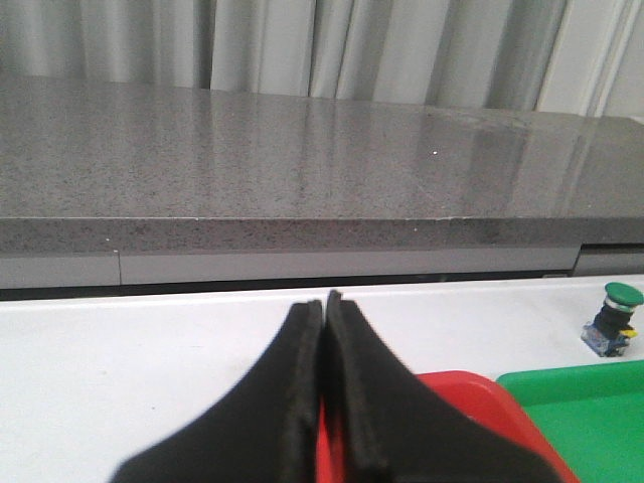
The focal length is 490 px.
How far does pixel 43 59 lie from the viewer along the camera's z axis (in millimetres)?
982

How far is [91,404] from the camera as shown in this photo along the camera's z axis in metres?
0.417

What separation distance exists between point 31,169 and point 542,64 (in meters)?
1.139

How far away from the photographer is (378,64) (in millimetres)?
1119

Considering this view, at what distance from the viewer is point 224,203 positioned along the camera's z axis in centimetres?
57.0

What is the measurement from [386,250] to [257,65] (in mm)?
616

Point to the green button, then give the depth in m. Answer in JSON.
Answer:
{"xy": [614, 320], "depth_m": 0.536}

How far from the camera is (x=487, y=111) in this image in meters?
1.194

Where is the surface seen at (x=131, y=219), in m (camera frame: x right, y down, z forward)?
(-0.198, 0.001, 0.512)

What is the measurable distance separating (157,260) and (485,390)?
0.359 meters

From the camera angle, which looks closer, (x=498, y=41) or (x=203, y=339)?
(x=203, y=339)

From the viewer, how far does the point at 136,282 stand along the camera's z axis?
55.4 cm

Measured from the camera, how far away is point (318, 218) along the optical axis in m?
0.562

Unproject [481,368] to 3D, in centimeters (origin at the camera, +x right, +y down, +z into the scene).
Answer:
(16.0, 15.1, 50.0)

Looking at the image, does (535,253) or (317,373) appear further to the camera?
(535,253)

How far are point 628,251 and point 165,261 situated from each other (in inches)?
24.68

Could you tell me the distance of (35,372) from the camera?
442 millimetres

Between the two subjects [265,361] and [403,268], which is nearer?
[265,361]
